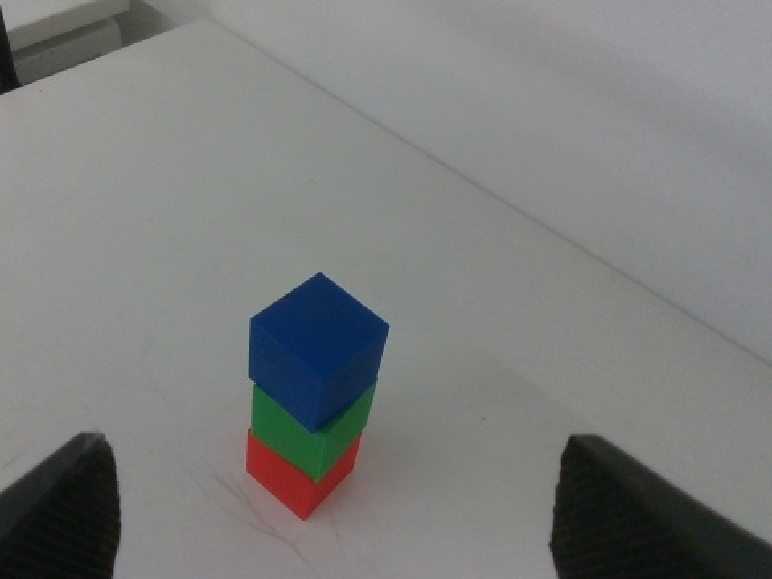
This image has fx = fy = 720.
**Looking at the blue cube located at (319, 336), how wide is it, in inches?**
2.6 in

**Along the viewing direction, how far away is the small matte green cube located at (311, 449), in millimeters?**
384 mm

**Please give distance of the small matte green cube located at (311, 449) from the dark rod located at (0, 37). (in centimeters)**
60.8 cm

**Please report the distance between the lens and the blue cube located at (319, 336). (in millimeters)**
346 mm

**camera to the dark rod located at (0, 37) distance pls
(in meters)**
0.767 m

